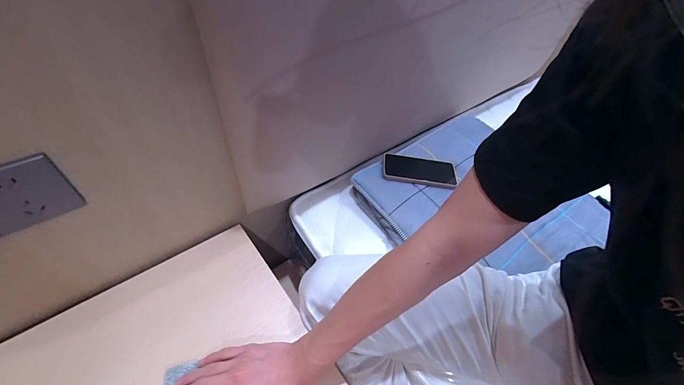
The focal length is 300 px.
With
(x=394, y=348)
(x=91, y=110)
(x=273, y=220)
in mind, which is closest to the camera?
(x=91, y=110)

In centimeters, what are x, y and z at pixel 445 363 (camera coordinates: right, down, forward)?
(15.2, 25.0, 43.6)

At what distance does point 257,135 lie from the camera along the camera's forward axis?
19.07 inches

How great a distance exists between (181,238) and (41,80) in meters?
0.316

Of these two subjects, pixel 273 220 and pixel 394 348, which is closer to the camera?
pixel 394 348

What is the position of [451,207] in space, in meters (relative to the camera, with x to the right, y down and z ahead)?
(0.114, 0.016, 0.309)

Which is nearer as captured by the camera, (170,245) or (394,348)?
(394,348)

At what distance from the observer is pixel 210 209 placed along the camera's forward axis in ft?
1.794

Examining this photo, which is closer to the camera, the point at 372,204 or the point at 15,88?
the point at 15,88

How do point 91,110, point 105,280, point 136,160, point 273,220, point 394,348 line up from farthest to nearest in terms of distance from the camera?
point 273,220
point 105,280
point 394,348
point 136,160
point 91,110

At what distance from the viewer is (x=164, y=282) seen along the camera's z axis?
523 mm

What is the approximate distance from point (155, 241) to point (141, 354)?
0.184 m

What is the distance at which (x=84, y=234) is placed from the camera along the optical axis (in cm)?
42.4

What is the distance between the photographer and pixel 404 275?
32.6cm

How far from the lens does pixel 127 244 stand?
18.97 inches

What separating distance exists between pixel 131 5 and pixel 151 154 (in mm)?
173

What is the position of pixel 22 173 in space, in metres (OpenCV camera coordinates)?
(-0.351, -0.020, 0.327)

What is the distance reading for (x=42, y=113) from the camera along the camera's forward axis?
317 mm

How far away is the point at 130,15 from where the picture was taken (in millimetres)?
327

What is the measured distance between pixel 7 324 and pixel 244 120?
1.481 ft

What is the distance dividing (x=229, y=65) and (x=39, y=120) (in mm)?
213

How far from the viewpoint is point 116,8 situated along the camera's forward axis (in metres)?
0.317

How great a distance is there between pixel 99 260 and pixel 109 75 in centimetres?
29.3
